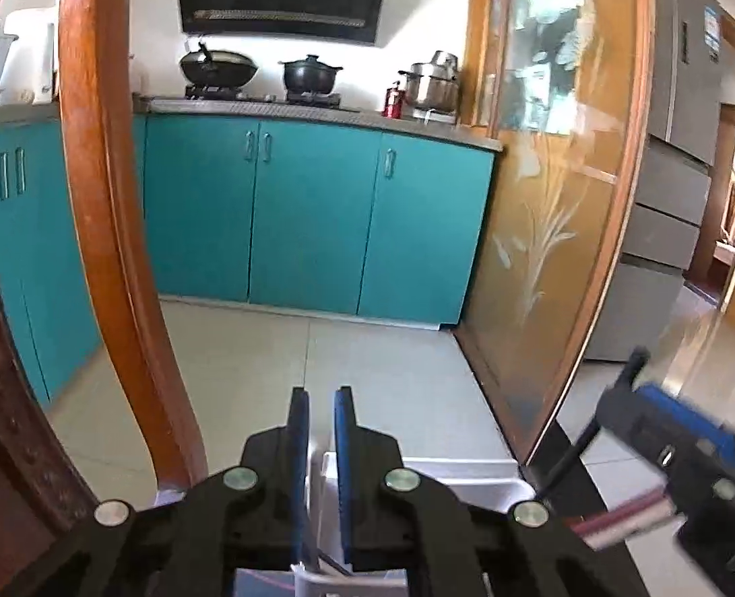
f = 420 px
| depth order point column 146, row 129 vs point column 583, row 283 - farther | point column 146, row 129 |
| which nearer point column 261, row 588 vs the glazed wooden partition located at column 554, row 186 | point column 261, row 588 |
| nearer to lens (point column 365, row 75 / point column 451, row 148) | point column 451, row 148 |
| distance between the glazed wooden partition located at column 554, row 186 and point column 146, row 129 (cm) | 133.9 |
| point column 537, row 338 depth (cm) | 108.5 |
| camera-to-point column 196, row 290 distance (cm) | 150.4 |
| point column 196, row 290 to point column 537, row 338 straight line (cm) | 121.9 |
